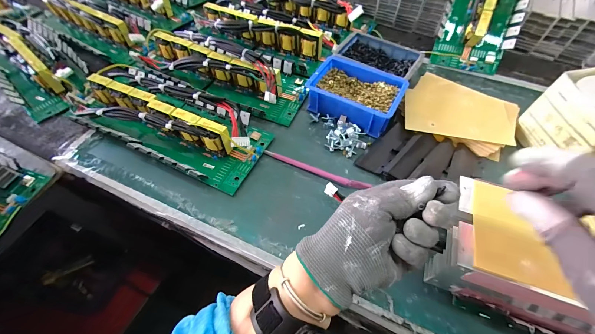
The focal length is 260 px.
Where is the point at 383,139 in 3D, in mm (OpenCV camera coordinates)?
(140, -45, 426)

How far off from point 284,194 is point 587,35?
0.64 m

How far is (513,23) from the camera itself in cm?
48.9

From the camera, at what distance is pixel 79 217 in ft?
1.62

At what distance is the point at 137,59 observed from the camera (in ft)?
1.76

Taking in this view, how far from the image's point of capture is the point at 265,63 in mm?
435

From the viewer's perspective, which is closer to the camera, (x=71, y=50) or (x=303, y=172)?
(x=303, y=172)

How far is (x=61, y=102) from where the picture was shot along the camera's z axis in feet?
1.64

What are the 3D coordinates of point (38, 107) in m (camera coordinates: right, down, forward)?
(-0.481, -0.110, 0.488)

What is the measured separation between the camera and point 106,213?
1.804 ft

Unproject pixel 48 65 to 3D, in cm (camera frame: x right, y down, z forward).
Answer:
(-45.1, -18.4, 47.6)

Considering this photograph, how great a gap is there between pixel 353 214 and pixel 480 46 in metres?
0.52

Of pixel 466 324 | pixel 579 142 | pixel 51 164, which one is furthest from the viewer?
pixel 51 164

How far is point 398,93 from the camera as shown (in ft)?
1.37

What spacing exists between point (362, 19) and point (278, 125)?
1.236 feet

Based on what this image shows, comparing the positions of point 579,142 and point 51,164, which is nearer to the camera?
point 579,142

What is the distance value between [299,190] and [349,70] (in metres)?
0.24

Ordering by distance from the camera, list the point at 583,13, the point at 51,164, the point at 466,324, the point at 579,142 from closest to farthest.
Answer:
the point at 466,324
the point at 579,142
the point at 51,164
the point at 583,13

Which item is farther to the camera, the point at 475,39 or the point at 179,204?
the point at 475,39

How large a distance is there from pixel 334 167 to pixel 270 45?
320 mm

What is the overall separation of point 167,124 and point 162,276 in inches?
24.41

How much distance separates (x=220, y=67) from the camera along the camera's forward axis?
1.495 ft

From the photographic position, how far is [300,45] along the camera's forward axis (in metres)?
0.53
